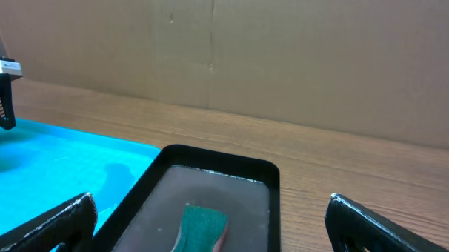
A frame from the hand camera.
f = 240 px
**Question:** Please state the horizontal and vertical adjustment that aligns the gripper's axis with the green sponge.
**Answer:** left: 0.7 centimeters, then down: 16.4 centimeters

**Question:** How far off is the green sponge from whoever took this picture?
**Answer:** around 28.8 centimeters

